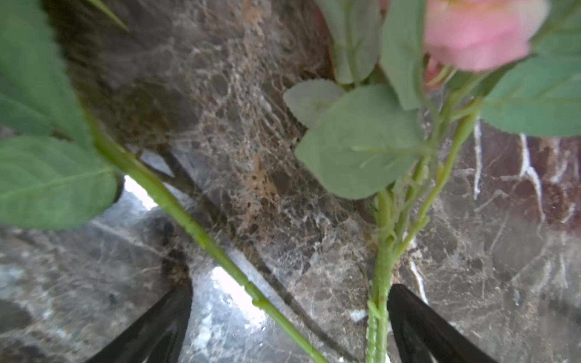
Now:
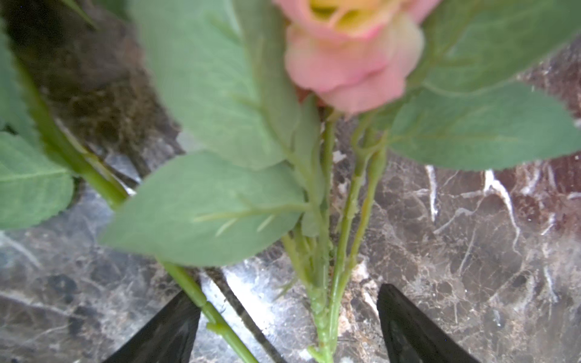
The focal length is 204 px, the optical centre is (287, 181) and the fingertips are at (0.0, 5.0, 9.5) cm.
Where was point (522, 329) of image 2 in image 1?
[536, 311]
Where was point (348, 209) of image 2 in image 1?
[417, 175]
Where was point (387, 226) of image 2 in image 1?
[437, 200]
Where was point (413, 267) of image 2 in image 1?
[453, 241]
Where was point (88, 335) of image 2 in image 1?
[177, 277]
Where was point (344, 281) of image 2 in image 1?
[400, 246]
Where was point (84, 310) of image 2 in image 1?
[177, 254]
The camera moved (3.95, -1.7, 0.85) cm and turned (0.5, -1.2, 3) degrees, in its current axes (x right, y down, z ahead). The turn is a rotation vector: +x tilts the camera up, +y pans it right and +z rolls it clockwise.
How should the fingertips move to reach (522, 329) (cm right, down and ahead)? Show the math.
Same point in image 1: (536, 311)
Lens distortion: small
Corrected for the turn = (536, 311) rotated by (-0.5, 1.2, -3) degrees = (555, 303)
Disparity in x = 555 − 522 = 33 px
Pixels from centre = 555 − 287 = 268 px
Depth = (focal length × move right − pixels from centre × move ahead) ÷ disparity = (204 × 3.95 − 268 × 0.85) ÷ 33 = (805.8 − 227.8) ÷ 33 = 578 ÷ 33 = 17.5 cm
Right of the camera ≈ 20.4 cm
Down from the camera ≈ 12.0 cm
From the fingertips = (right, down, depth) − fingertips = (20.4, 12.0, 17.5) − (0.0, 5.0, 9.5) = (20.4, 7.0, 8.0) cm
If I closed now, would that point be between the fingertips? no
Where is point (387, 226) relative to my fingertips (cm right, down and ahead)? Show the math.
Same point in image 1: (437, 200)
Lens distortion: small
Corrected for the turn = (437, 200) rotated by (-0.5, 1.2, -3) degrees = (445, 194)
Disparity in x = 445 − 387 = 58 px
Pixels from centre = 445 − 287 = 158 px
Depth = (focal length × move right − pixels from centre × move ahead) ÷ disparity = (204 × 3.95 − 158 × 0.85) ÷ 58 = (805.8 − 134.3) ÷ 58 = 671.5 ÷ 58 = 11.6 cm
Right of the camera ≈ 5.7 cm
Down from the camera ≈ 2.4 cm
From the fingertips = (right, down, depth) − fingertips = (5.7, 2.4, 11.6) − (0.0, 5.0, 9.5) = (5.7, -2.6, 2.1) cm
If I closed now, would that point be between the fingertips? no
